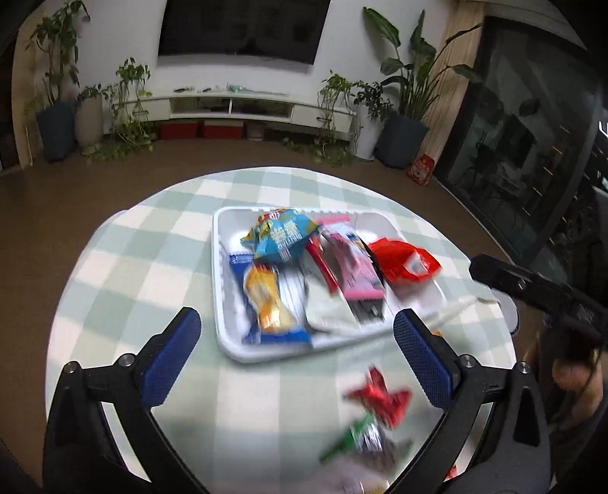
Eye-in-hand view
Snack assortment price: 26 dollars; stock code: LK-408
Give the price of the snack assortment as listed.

The snack assortment is listed at 26 dollars.

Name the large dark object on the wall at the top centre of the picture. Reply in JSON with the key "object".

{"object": "television"}

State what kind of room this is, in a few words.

A living room with potted plants

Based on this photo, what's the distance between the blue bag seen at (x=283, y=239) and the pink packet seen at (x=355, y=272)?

About 3.2 inches

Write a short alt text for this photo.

A gripper reaches toward a white tray of colourful snack packets on a checked tablecloth in a living room.

